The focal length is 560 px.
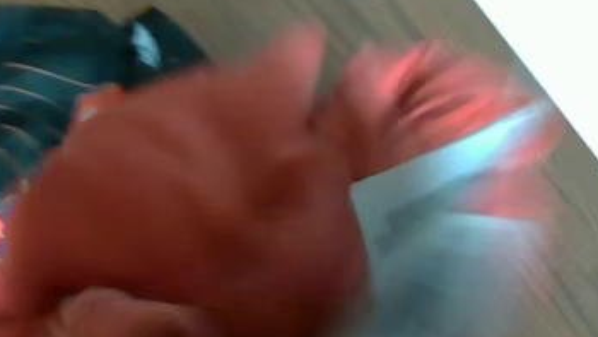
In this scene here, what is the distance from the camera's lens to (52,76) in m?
0.237

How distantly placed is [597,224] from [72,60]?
402mm

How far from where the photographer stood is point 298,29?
0.344 metres

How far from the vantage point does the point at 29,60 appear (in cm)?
23.8

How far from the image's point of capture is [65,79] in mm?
239

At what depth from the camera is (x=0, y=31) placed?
0.243 m

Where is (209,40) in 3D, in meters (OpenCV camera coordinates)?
(-0.050, -0.071, 0.309)

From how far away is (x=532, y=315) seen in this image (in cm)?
37.1

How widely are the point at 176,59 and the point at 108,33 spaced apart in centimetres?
3.5

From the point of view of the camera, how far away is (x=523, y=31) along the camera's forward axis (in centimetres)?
43.3

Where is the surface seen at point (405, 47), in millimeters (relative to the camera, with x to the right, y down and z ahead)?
(75, -85, 392)

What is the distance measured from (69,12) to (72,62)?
0.103 feet

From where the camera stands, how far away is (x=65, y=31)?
25.1 centimetres

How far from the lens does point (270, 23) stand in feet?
1.101

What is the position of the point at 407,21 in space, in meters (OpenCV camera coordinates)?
(0.078, -0.105, 0.402)
